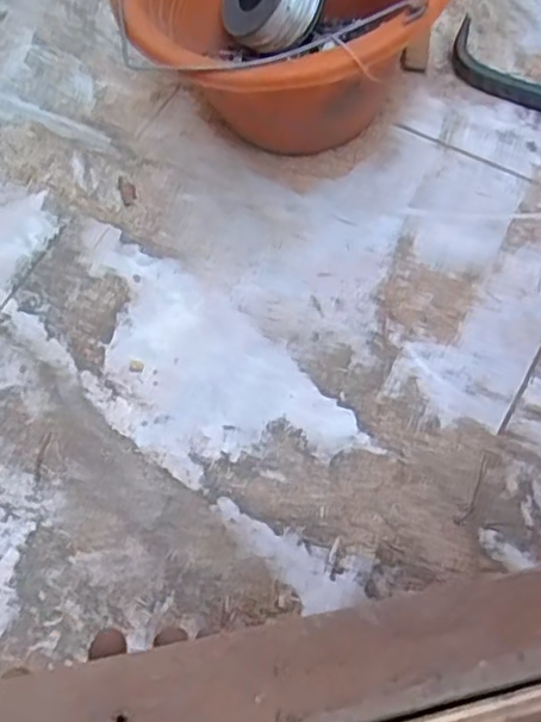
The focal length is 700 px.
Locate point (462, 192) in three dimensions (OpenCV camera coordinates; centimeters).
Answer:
(16.1, -14.1, 57.2)

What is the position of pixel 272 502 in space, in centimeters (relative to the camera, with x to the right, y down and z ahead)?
(0.2, 10.1, 51.1)

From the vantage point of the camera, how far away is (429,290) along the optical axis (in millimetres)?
550

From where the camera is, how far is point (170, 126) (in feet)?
2.071

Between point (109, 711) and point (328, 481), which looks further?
point (328, 481)

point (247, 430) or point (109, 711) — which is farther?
point (247, 430)

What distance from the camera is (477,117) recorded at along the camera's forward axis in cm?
59.2

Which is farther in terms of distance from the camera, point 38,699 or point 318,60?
point 318,60

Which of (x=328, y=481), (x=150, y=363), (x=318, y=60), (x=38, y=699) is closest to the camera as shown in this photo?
(x=38, y=699)

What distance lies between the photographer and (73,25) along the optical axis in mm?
691

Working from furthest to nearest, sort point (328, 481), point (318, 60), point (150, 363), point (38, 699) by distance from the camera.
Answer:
point (150, 363)
point (328, 481)
point (318, 60)
point (38, 699)

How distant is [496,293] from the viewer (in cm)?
54.0

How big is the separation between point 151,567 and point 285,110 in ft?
1.163

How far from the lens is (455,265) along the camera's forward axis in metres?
0.552

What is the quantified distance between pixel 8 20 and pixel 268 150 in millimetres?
328

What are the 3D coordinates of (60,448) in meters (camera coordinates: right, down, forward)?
(-0.160, 0.066, 0.545)

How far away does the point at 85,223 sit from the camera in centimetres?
61.0

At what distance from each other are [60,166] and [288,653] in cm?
51.1

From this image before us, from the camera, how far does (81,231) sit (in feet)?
1.993

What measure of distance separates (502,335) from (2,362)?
39.6 cm

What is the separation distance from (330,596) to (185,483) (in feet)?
0.428

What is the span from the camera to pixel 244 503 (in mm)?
514

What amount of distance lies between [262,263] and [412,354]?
14.4cm
